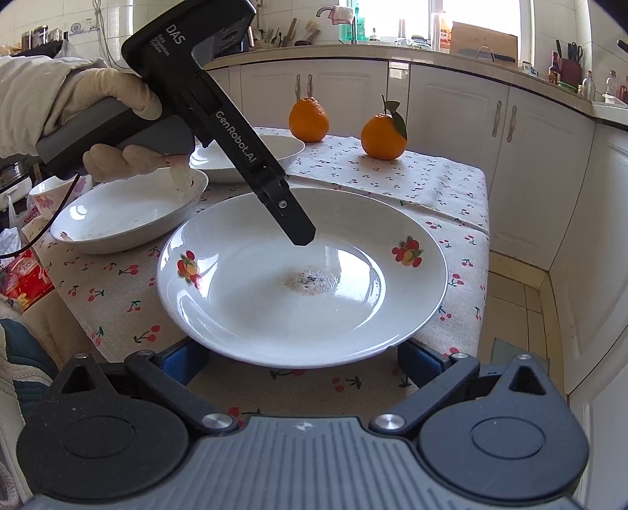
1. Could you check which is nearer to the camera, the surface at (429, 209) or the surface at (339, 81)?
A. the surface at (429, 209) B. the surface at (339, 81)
A. the surface at (429, 209)
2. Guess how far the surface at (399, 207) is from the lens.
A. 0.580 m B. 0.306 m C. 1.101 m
B. 0.306 m
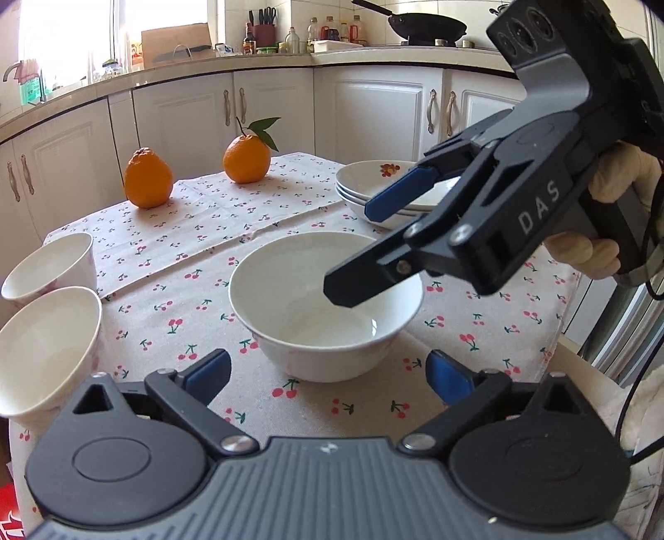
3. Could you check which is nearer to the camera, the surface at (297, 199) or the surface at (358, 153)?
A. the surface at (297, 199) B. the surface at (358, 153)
A. the surface at (297, 199)
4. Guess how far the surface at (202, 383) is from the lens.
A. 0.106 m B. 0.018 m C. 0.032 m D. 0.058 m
A. 0.106 m
